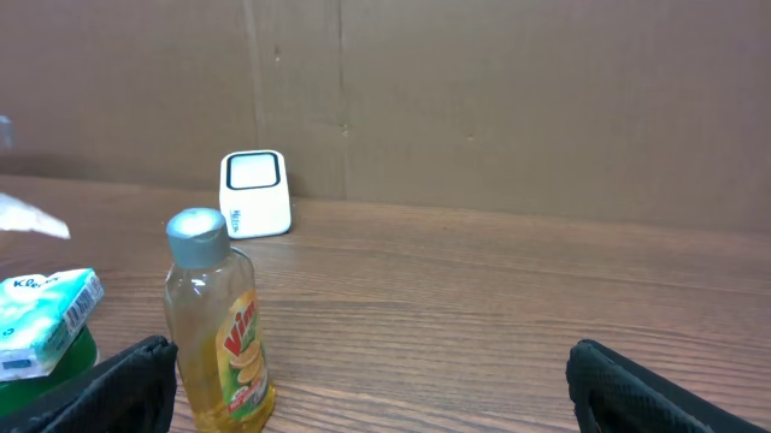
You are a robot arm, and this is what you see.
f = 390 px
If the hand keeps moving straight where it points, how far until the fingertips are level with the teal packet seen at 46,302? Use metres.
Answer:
0.12 m
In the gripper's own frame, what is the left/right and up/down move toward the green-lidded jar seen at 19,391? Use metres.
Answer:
0.20 m left / 0.11 m down
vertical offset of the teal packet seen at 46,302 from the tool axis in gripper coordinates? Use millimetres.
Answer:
73 mm down
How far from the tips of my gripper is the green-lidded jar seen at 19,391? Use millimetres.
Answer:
244 mm
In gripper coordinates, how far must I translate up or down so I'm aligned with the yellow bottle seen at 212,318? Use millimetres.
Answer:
77 mm down
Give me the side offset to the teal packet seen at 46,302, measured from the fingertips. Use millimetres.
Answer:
202 mm left
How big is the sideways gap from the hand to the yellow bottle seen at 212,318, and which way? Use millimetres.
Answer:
99 mm left
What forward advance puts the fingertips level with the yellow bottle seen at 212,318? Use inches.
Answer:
4 in
